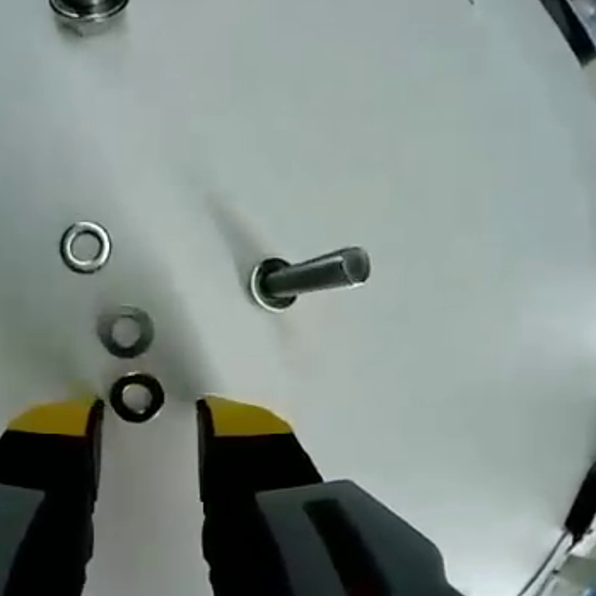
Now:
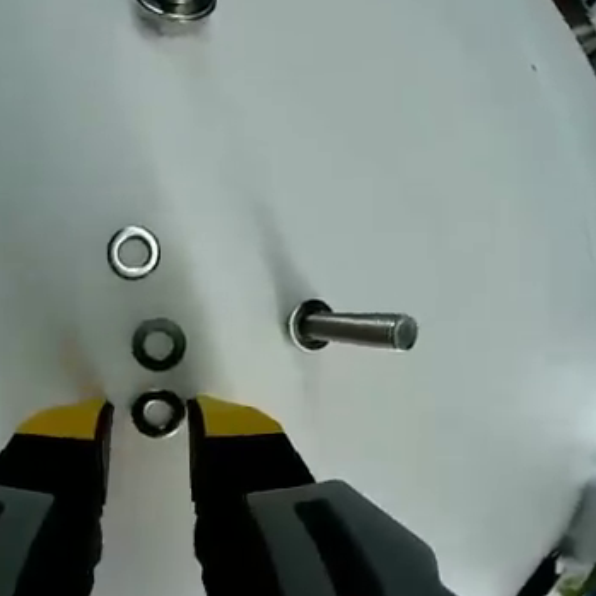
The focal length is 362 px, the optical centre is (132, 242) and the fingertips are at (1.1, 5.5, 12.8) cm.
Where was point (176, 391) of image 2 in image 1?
[151, 374]
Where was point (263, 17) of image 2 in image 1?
[181, 2]
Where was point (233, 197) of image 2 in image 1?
[174, 175]
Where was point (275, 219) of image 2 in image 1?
[220, 188]
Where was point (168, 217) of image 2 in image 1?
[115, 207]
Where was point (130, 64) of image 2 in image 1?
[56, 69]
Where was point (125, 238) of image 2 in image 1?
[76, 234]
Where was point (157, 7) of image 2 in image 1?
[73, 12]
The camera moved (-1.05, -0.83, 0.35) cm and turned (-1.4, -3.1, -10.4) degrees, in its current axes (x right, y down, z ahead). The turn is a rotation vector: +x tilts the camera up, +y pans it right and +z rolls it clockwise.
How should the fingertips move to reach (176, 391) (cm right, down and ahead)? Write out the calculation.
Match in image 1: (151, 374)
Lens distortion: too large to triangulate
Depth by eye ≈ 12.4 cm
Right of the camera ≈ 1.6 cm
Down from the camera ≈ 5.5 cm
Offset = (right, down, depth) − fingertips = (1.6, 5.5, 12.4) − (1.1, 5.5, 12.8) = (0.5, 0.0, -0.4) cm
Between the fingers? yes
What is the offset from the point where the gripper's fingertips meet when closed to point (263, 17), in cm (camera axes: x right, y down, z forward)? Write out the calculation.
Match in image 1: (181, 2)
Lens distortion: too large to triangulate
Depth by eye ≈ 15.1 cm
Right of the camera ≈ 6.8 cm
Down from the camera ≈ -11.6 cm
Offset = (right, down, depth) − fingertips = (6.8, -11.6, 15.1) − (1.1, 5.5, 12.8) = (5.7, -17.1, 2.3) cm
Between the fingers? no
